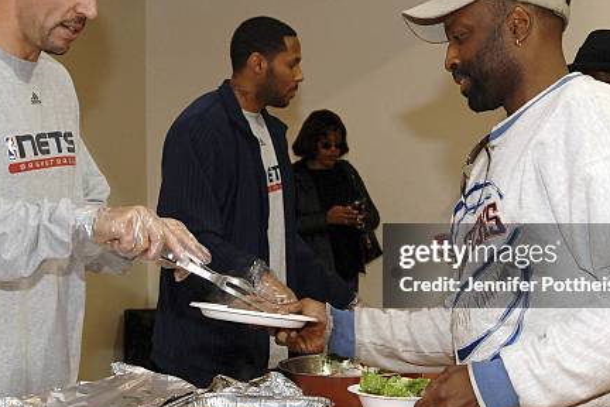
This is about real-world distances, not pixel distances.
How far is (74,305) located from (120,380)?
0.65ft

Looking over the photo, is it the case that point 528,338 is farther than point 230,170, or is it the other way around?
point 230,170

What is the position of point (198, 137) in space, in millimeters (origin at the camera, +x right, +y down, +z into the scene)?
(-314, -194, 3449)

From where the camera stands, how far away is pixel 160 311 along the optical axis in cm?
358

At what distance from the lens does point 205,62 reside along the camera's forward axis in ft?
22.4

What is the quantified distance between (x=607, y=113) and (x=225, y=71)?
522cm

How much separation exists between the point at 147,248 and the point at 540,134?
670mm

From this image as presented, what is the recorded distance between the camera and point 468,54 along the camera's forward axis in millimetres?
1883

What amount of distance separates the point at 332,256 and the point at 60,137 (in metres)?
3.73

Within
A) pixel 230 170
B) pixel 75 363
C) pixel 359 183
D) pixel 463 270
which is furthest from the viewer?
pixel 359 183

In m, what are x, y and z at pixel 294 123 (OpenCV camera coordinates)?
(-0.06, -0.46, 6.72)

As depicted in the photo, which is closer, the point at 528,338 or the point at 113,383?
the point at 528,338

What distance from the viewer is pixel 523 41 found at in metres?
1.83

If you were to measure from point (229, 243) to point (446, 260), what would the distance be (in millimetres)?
1237

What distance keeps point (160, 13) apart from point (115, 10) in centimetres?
46

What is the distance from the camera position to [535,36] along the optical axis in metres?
1.83

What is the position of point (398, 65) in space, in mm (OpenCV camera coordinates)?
(524, -769, 6523)

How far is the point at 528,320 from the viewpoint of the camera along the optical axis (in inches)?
67.9

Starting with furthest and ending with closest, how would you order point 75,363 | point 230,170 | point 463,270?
point 230,170 → point 75,363 → point 463,270

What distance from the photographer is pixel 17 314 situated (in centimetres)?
205

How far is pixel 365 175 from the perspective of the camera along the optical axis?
663 cm

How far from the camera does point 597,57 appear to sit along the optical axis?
2537 mm

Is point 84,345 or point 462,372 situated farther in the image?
point 84,345
